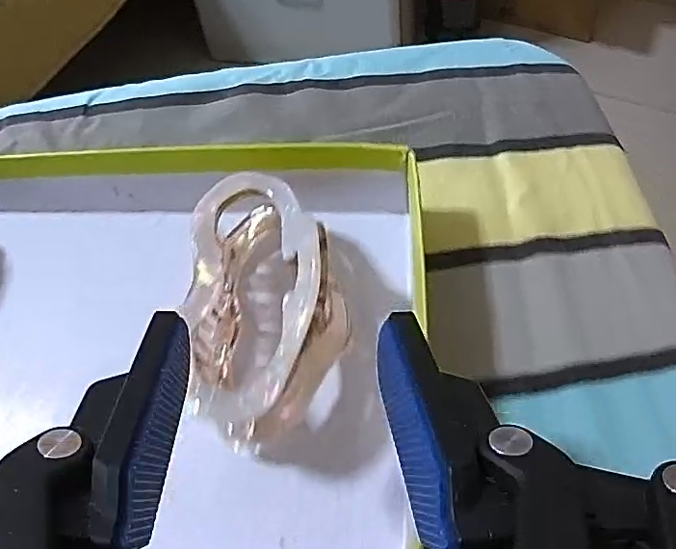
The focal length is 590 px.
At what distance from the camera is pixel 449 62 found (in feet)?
0.899

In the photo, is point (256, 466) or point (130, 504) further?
point (256, 466)

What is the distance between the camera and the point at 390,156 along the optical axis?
204 mm

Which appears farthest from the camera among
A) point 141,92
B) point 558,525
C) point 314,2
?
point 314,2

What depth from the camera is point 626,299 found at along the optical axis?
0.198 metres

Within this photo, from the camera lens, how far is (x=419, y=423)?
9.1 centimetres

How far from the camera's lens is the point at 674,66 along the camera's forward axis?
97.8 centimetres

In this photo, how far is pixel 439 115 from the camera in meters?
0.254

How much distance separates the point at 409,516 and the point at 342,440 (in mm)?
33

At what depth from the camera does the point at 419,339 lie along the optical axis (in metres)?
0.112

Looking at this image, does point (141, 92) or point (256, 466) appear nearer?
point (256, 466)

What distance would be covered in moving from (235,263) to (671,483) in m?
0.138

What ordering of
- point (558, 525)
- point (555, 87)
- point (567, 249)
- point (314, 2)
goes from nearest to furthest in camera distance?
point (558, 525)
point (567, 249)
point (555, 87)
point (314, 2)

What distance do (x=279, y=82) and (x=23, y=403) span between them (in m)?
0.185

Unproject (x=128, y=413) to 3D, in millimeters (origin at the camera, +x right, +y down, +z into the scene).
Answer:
(-32, 23, 87)

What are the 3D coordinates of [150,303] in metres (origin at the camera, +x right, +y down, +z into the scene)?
(-0.069, 0.012, 0.212)

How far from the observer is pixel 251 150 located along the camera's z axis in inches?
8.16

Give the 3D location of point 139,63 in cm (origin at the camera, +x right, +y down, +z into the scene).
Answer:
(-39.8, -41.9, 108.7)

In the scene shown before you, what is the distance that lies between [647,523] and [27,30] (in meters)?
0.850

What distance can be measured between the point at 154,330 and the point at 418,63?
0.703ft

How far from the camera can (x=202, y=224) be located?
0.187 meters

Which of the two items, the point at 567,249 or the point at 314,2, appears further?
the point at 314,2

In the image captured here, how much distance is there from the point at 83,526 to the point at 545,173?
214 mm
